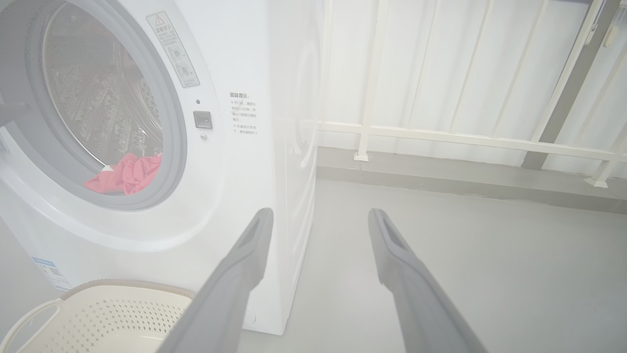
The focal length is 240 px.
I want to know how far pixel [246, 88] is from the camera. around 0.266m
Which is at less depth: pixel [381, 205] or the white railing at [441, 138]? pixel [381, 205]
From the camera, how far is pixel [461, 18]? around 1.037m
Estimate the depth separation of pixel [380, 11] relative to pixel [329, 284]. around 0.301m
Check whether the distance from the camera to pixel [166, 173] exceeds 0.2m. yes
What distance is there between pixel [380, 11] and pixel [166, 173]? around 1.083m
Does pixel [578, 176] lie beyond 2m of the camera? no
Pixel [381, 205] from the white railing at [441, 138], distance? around 0.531m
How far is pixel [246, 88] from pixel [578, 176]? around 1.779m
